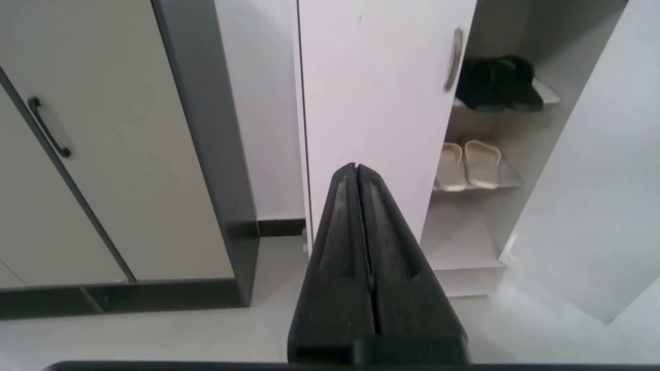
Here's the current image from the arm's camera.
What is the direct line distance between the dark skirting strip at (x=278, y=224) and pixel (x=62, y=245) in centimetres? 51.1 centimetres
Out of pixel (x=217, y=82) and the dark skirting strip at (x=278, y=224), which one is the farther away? The dark skirting strip at (x=278, y=224)
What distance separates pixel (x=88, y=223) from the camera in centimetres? 63.4 centimetres
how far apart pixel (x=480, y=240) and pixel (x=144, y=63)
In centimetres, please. 78.4 centimetres
